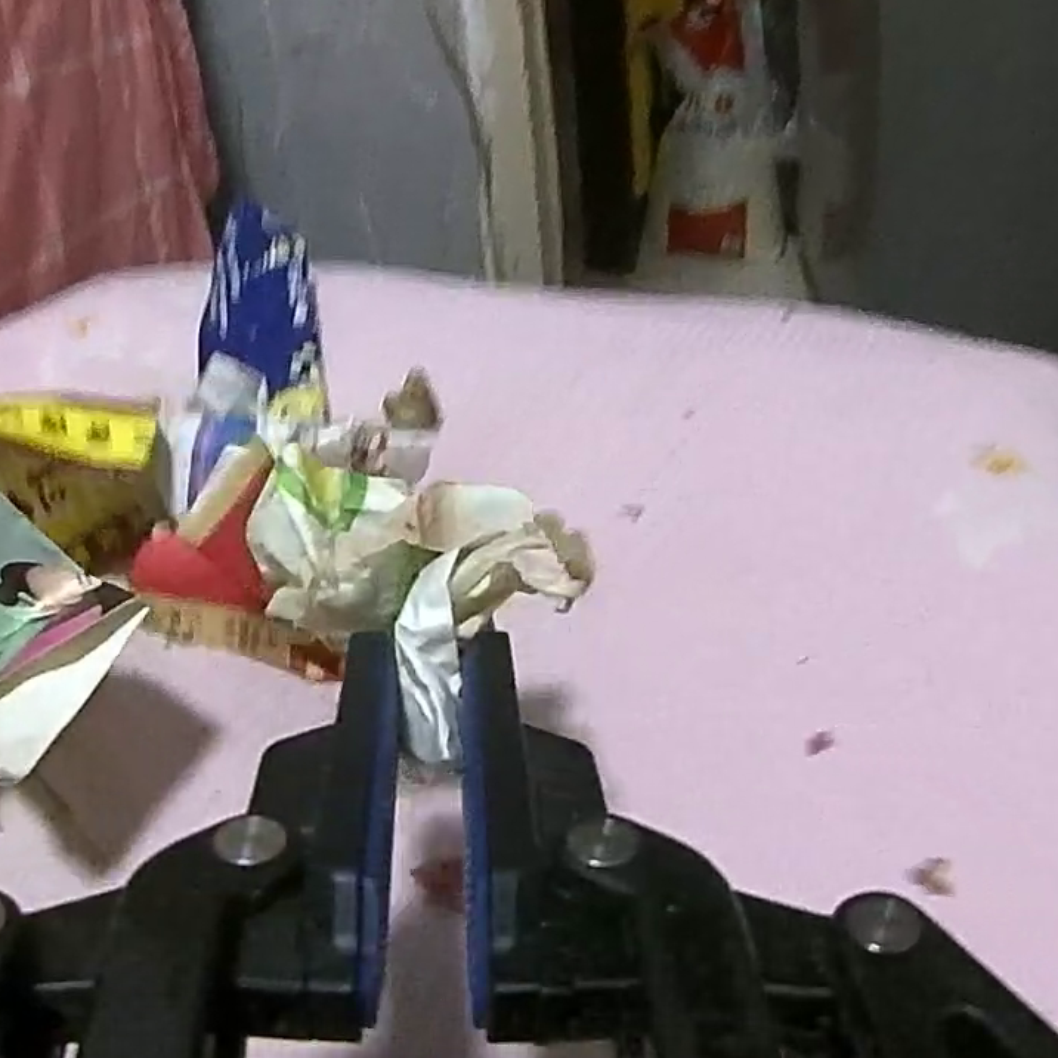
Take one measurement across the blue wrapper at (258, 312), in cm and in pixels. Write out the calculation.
Real size: about 4.5 cm
Opposite edges: (203, 318), (317, 307)
Apparent size = sqrt((317 - 203)^2 + (318 - 307)^2) = 115 px
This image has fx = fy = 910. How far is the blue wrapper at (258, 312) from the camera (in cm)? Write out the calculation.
Depth = focal length * real size / apparent size = 910 * 4.5 / 115 = 35.6 cm
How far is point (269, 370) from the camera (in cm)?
31.1
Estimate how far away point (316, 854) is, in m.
0.078
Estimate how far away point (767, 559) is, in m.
0.194
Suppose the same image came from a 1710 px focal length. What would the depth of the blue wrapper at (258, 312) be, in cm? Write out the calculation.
Depth = focal length * real size / apparent size = 1710 * 4.5 / 115 = 66.9 cm
